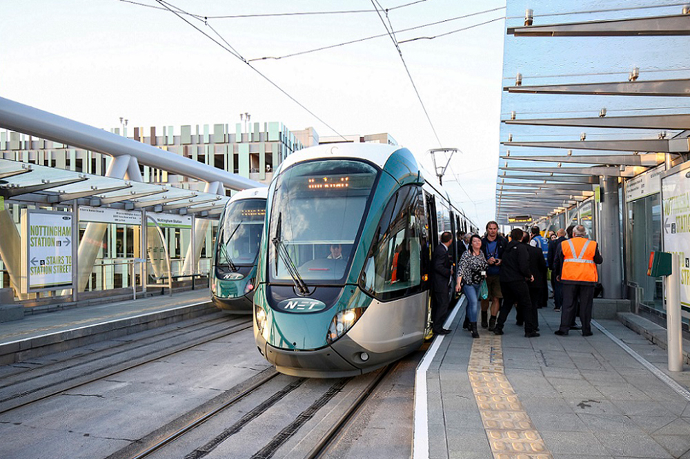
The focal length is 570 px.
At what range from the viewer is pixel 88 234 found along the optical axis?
16.1 metres

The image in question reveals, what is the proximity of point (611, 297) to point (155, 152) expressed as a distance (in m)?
13.9

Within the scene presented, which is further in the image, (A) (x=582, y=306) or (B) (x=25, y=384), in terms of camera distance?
(A) (x=582, y=306)

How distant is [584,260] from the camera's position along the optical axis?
28.9ft

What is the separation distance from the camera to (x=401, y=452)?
15.4 ft

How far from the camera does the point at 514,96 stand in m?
9.52

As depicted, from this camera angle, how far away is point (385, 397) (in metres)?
6.37

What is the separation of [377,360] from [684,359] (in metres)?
3.67

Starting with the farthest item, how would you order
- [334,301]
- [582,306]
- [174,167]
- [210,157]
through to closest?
1. [210,157]
2. [174,167]
3. [582,306]
4. [334,301]

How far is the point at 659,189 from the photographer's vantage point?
9320mm

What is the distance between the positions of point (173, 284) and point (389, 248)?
13677 millimetres

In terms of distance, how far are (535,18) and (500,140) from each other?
5.26 meters

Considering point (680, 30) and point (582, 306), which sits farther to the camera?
point (582, 306)

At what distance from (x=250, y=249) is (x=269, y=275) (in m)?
6.05

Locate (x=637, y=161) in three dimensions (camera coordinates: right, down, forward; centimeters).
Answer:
(517, -120, 1014)

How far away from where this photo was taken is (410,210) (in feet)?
25.2

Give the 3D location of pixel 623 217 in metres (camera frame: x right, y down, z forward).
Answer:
(5.83, -0.25, 12.01)

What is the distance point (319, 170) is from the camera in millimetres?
7426

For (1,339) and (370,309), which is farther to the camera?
(1,339)

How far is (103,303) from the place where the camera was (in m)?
14.9

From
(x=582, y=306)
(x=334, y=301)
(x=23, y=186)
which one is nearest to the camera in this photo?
(x=334, y=301)

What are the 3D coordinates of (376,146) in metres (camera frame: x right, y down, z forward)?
(0.43, -1.12, 7.78)

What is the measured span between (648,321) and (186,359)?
24.8ft
